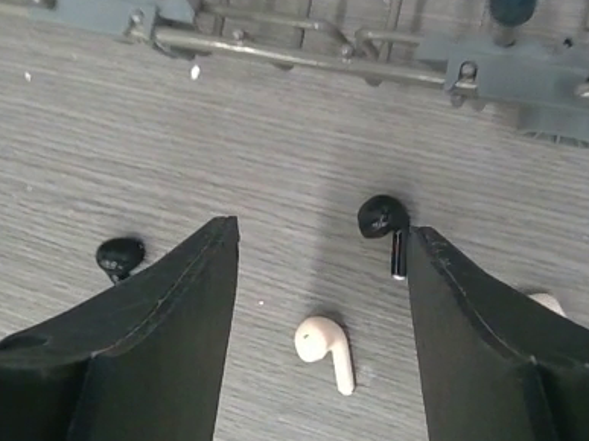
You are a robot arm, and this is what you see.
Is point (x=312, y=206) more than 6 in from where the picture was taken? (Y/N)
Y

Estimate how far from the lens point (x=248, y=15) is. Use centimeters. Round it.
23 cm

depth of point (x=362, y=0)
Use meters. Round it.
0.22 m

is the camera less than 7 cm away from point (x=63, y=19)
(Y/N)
N

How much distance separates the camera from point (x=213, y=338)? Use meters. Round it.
0.13 m

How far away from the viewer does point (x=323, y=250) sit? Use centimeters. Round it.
23 cm

